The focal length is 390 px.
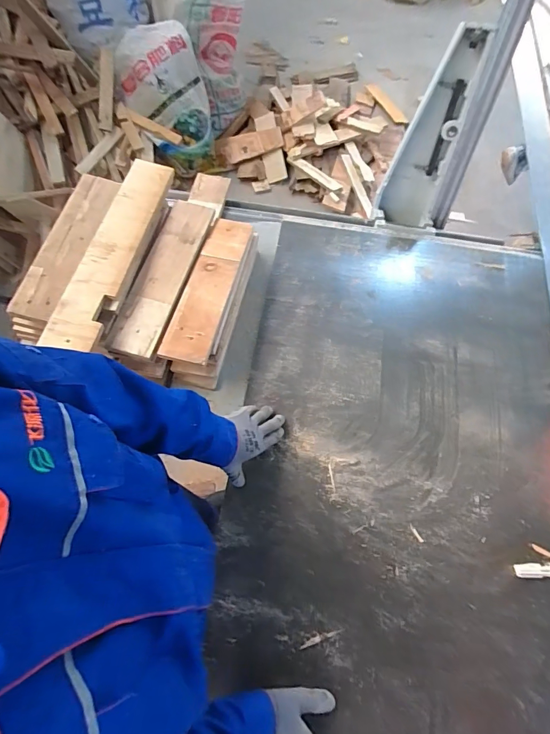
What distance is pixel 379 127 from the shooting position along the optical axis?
2.172 meters

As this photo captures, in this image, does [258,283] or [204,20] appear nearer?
[258,283]

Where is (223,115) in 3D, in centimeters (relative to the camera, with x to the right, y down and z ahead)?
(-27.1, -132.4, 206.5)

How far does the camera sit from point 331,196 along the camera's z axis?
1974mm

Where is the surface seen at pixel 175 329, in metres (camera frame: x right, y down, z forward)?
(-0.188, -0.071, 0.739)

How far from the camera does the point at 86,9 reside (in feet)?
5.386

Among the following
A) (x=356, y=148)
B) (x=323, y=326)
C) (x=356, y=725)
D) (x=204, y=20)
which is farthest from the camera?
(x=356, y=148)

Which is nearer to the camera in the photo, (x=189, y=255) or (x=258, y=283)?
(x=189, y=255)

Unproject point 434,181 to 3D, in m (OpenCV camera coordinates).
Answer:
(0.426, -0.495, 1.049)

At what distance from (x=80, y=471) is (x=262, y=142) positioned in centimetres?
216.0

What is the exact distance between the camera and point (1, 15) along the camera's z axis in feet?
5.382

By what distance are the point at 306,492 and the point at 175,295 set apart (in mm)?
450

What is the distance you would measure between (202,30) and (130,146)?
2.154 feet

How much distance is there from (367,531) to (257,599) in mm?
222

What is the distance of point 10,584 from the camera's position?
228 millimetres

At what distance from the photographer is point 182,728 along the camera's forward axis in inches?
12.86

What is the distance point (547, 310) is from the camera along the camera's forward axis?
36.33 inches

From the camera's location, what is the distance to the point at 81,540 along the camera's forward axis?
0.963ft

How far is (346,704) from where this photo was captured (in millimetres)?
588

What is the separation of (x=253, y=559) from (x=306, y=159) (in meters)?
2.018

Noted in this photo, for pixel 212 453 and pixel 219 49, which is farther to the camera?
pixel 219 49

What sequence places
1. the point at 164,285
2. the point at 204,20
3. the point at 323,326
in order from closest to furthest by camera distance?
the point at 164,285, the point at 323,326, the point at 204,20

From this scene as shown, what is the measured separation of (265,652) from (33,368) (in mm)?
561
